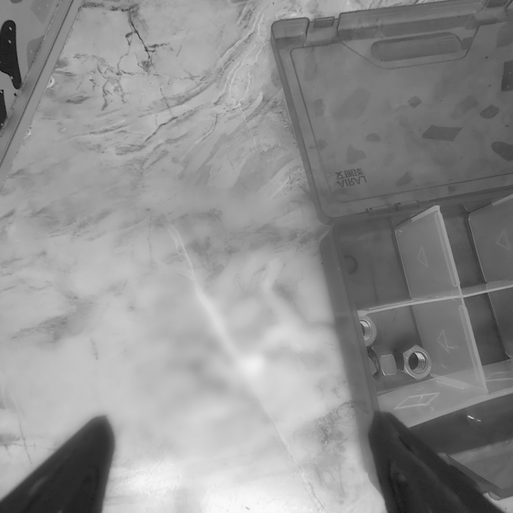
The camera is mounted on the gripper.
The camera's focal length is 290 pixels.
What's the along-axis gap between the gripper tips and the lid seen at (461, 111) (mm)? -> 260 mm
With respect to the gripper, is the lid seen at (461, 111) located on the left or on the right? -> right
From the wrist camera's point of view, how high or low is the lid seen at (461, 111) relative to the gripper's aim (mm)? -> up: 91 mm
